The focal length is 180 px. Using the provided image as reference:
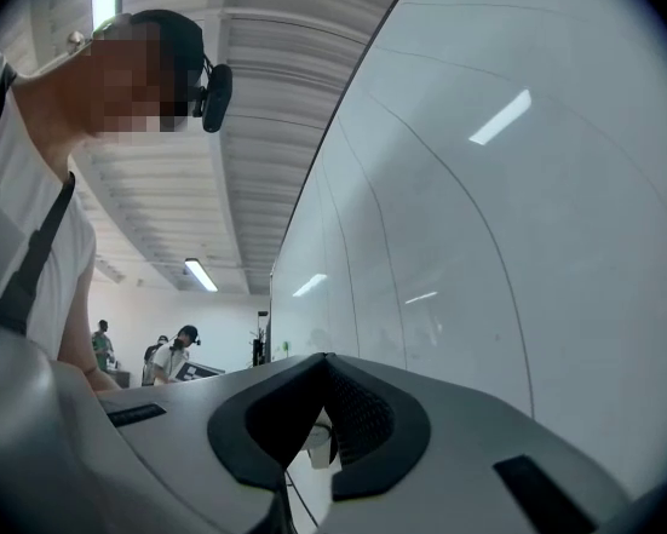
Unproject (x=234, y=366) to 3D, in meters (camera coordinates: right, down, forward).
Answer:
(-1.975, 2.026, 3.189)

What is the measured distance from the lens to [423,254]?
0.146 meters

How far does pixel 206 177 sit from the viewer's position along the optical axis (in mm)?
1662

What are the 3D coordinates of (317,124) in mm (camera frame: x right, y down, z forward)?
(-137, -1322, 1426)

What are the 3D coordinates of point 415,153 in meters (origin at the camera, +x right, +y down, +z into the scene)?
(0.081, -0.110, 0.153)

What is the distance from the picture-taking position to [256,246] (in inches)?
118.04

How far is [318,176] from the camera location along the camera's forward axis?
43.7cm

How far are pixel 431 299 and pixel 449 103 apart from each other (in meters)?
0.170

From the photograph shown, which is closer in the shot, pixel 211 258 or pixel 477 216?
pixel 477 216

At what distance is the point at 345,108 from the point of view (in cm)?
31.8

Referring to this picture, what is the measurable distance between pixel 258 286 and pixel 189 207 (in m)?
2.682

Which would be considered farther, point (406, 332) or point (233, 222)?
point (233, 222)

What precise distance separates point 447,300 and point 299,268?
16.87 inches

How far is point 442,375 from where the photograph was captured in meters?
0.114

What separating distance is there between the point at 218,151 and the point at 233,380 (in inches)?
71.40

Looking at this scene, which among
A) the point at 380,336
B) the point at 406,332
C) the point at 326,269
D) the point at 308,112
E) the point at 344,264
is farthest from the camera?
the point at 308,112

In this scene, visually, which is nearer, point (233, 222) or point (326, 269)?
point (326, 269)

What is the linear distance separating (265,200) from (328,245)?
2174 mm

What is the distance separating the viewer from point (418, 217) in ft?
0.499

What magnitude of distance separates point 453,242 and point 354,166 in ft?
0.700

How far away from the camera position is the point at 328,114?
1.357 metres

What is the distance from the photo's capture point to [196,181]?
1667 mm

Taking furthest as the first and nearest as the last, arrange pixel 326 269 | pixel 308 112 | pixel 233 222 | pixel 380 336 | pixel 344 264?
1. pixel 233 222
2. pixel 308 112
3. pixel 326 269
4. pixel 344 264
5. pixel 380 336
